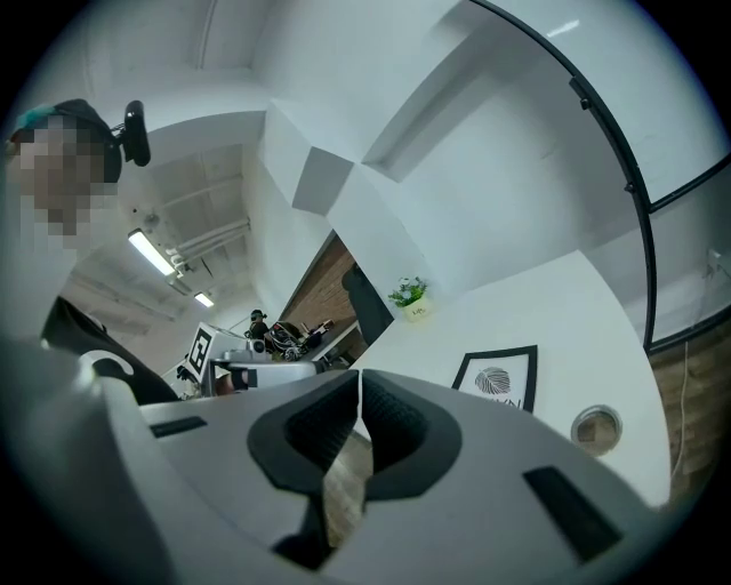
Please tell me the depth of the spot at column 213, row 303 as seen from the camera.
4.146 m
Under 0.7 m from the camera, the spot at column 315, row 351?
no
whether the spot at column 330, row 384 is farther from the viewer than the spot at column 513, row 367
no
